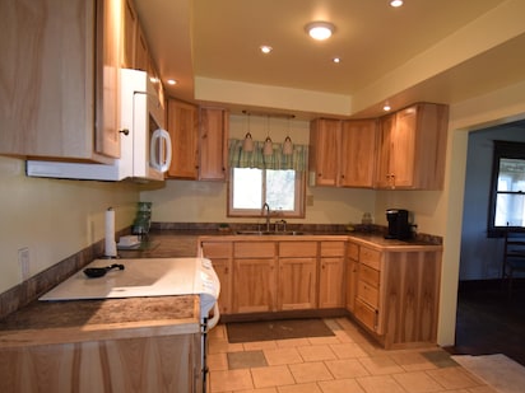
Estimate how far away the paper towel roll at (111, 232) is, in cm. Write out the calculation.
Edges: (110, 207), (110, 258)
Physical span ≈ 32.8 cm
Span in the image = 258 − 207 = 51 px
Focal length ≈ 360 px
Distance = focal length × physical span ÷ span in the image = 360 × 32.8 ÷ 51 = 231.5 cm
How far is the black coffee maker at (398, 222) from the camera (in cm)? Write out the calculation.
Edges: (399, 208), (399, 240)
Physical span ≈ 32.9 cm
Span in the image = 240 − 208 = 32 px
Distance = focal length × physical span ÷ span in the image = 360 × 32.9 ÷ 32 = 370.1 cm
